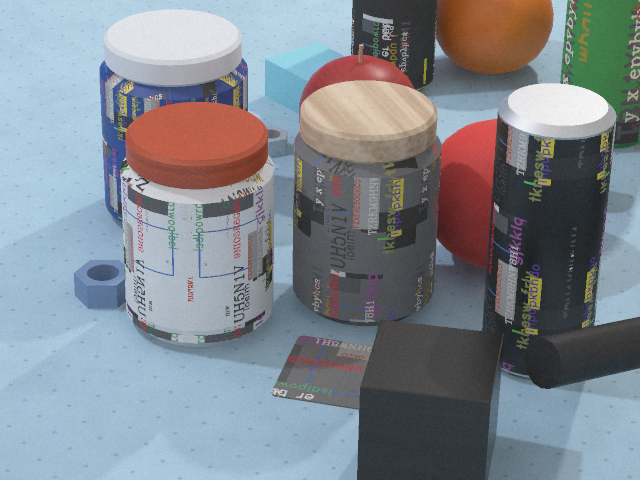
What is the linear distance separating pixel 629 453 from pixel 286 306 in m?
0.197

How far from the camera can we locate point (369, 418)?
76.0 centimetres

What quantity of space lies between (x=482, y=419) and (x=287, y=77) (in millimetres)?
408

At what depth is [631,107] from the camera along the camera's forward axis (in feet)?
3.472

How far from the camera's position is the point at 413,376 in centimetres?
76.1

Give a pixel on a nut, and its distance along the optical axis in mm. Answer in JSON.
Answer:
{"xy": [101, 284], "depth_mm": 902}

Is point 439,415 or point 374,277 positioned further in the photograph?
point 374,277

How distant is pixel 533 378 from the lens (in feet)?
2.486

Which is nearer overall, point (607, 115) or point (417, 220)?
point (607, 115)

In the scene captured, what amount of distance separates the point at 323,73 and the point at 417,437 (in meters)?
0.318

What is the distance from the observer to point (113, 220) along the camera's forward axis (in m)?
0.989

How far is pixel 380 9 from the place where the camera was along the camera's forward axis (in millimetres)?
1106

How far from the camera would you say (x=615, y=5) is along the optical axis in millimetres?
1027

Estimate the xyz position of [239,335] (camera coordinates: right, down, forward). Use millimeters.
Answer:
(-39, 46, 876)

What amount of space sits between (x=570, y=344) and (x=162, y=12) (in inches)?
13.32

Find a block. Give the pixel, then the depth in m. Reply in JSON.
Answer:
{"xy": [429, 403], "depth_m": 0.751}

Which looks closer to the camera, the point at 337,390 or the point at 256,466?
the point at 256,466

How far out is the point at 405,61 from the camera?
1.121 meters

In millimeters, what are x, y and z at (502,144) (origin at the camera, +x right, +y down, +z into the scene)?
(82, -43, 811)
